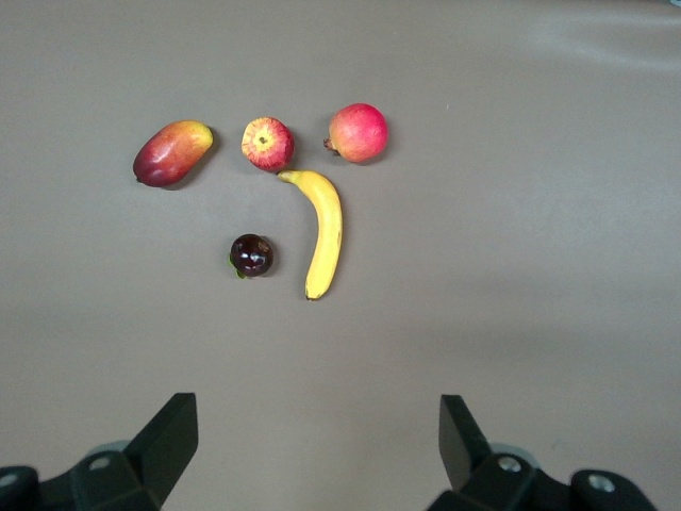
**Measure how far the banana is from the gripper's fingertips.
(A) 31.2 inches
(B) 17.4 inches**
B

